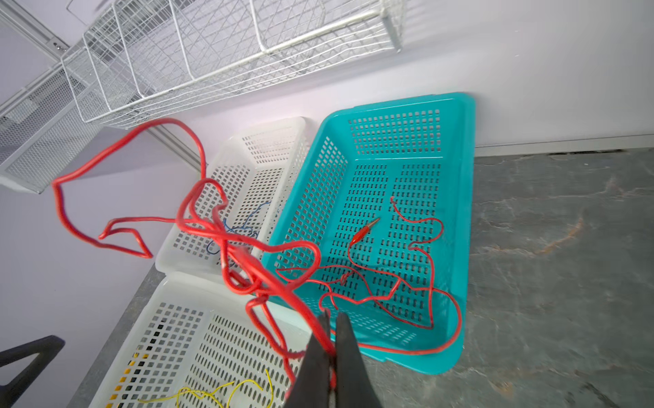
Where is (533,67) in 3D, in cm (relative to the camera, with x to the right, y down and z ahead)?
(27.3, -16.2, 30.9)

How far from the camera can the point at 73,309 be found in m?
0.534

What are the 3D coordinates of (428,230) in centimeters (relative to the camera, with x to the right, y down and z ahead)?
(15.5, 5.1, 36.5)

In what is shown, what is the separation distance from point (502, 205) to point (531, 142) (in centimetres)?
13.9

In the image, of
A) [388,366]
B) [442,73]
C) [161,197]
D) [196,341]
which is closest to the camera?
[388,366]

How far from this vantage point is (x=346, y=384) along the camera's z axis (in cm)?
6.0

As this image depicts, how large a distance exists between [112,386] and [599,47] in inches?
30.96

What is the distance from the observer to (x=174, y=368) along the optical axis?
0.405 m

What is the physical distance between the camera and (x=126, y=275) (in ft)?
2.029

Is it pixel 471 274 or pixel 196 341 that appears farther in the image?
pixel 196 341

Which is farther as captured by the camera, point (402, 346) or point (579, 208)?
point (579, 208)

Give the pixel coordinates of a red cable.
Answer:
(226, 244)

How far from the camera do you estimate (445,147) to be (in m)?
0.403

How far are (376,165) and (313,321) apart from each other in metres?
0.422

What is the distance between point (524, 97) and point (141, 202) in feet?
3.009

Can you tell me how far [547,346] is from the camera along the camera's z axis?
250 mm

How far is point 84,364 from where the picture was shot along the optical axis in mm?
535

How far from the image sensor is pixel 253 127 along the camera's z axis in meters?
0.574
